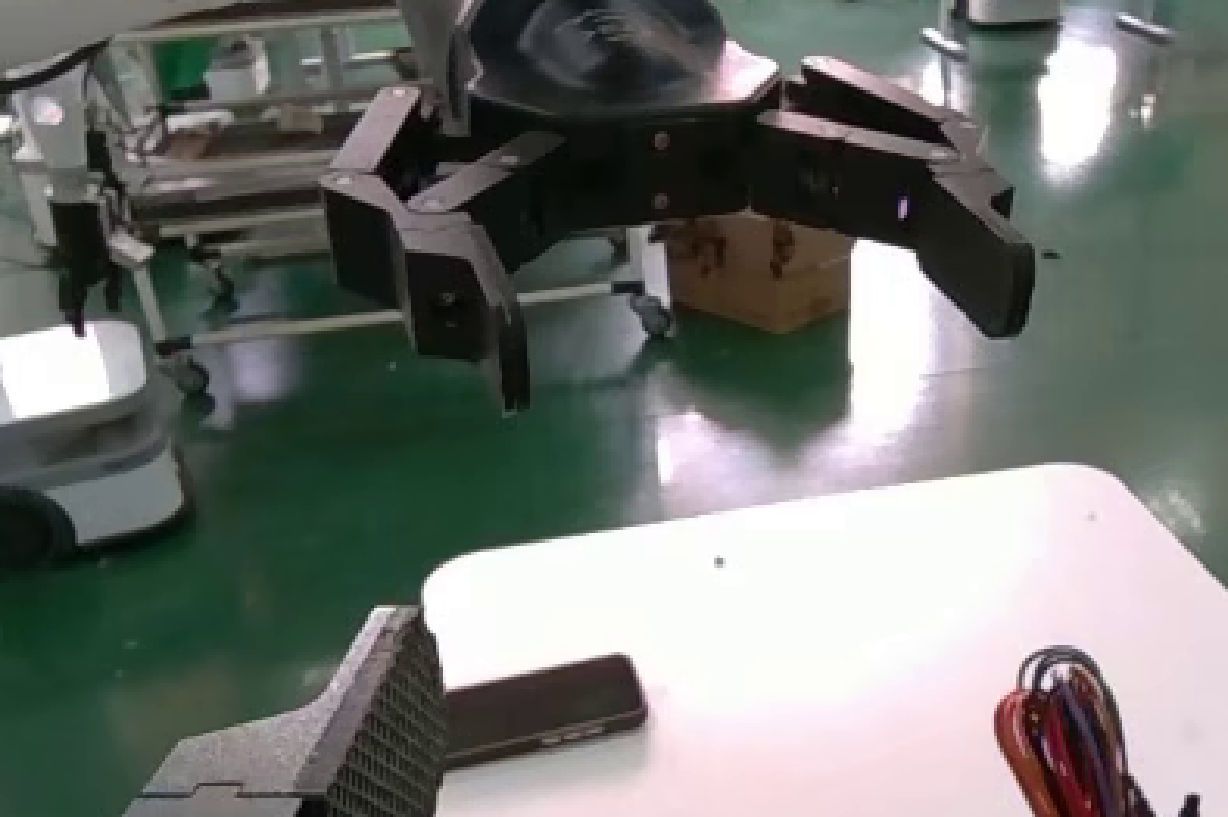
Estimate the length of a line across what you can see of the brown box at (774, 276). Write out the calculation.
Physical span ≈ 44.9 cm
Opposite edges: (667, 252), (850, 293)
Apparent span = √((850 - 667)² + (293 - 252)²) = 188 px
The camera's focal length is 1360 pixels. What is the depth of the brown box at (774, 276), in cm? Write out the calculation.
Distance = focal length × physical span / apparent span = 1360 × 44.9 / 188 = 324.8 cm
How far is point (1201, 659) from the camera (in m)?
0.943
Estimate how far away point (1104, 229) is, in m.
3.802
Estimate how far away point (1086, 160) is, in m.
4.342
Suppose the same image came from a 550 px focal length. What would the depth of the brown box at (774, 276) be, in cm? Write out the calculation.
Distance = focal length × physical span / apparent span = 550 × 44.9 / 188 = 131.4 cm
